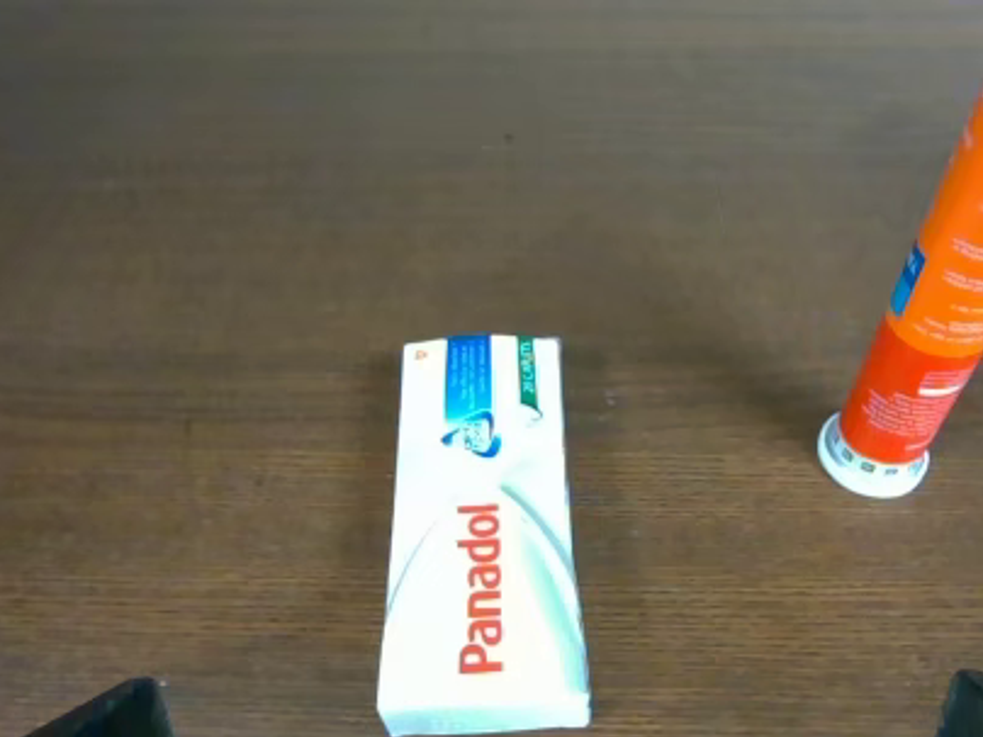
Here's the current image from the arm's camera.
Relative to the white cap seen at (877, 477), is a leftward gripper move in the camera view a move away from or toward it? away from
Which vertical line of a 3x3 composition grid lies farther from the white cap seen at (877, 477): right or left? left
